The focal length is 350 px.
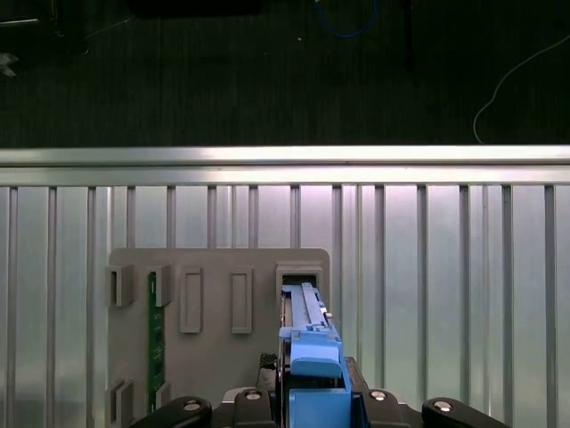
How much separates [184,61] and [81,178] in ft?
3.166

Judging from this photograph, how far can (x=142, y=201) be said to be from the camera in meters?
0.337

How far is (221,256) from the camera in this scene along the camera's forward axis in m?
0.326

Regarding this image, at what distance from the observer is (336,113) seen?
114.7 cm

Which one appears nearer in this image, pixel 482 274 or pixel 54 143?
pixel 482 274

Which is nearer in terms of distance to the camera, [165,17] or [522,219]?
[522,219]

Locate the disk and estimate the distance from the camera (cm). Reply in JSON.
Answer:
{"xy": [307, 343], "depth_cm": 13.2}

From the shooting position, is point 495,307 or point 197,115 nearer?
point 495,307

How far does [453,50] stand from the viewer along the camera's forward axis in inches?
45.06

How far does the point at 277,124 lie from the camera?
1.151 metres

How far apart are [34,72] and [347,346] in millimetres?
1386

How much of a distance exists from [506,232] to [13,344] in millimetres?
485

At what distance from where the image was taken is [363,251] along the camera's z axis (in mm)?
333

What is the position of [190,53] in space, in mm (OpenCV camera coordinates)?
(-317, -546, 1163)

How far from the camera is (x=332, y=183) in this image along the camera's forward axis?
1.095ft

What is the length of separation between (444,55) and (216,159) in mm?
1109

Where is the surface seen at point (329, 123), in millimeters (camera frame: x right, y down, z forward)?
(142, -309, 1147)

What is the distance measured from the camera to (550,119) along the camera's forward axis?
1.133 m

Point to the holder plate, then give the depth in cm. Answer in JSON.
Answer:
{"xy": [214, 374], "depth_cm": 32.3}
